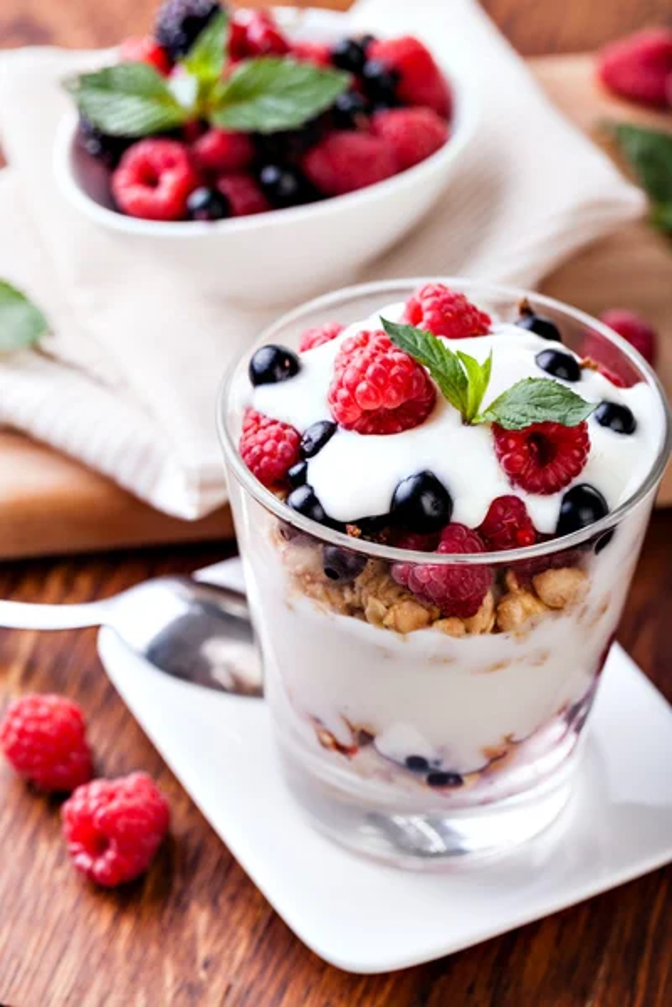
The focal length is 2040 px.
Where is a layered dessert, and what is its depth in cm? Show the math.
Position in the image: (441, 544)
Edge pixels: (420, 806), (456, 292)
Span in the image = sqrt((456 - 420)^2 + (806 - 292)^2) = 515 px
Real span ≈ 9.9 cm
Depth = focal length * real span / span in the image = 2040 * 9.9 / 515 = 39.2 cm
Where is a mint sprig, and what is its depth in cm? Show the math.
Position in the image: (477, 380)
Edge pixels: (383, 328), (582, 422)
Span in the image = sqrt((582 - 383)^2 + (422 - 328)^2) = 220 px
Real span ≈ 4.1 cm
Depth = focal length * real span / span in the image = 2040 * 4.1 / 220 = 38.0 cm
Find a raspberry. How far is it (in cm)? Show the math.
Position in the image: (115, 828)
Edge pixels: (84, 873), (148, 776)
Span in the image = sqrt((148 - 84)^2 + (873 - 776)^2) = 116 px
Real span ≈ 2.5 cm
Depth = focal length * real span / span in the image = 2040 * 2.5 / 116 = 44.0 cm
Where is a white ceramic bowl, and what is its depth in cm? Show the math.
Position in the image: (279, 232)
Edge pixels: (81, 212), (441, 192)
Span in the image = sqrt((441 - 81)^2 + (212 - 192)^2) = 361 px
Real span ≈ 10.0 cm
Depth = focal length * real span / span in the image = 2040 * 10.0 / 361 = 56.5 cm
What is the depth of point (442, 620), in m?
0.379
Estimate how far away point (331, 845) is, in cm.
43.6
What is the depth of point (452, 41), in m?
0.670
